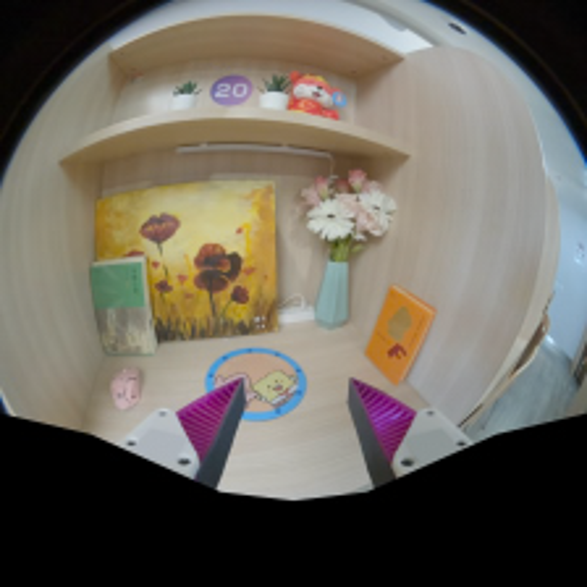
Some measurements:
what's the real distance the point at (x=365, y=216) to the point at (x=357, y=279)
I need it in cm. 22.2
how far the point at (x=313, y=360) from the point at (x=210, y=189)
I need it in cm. 47.9
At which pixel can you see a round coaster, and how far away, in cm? (x=258, y=378), 46.6 centimeters
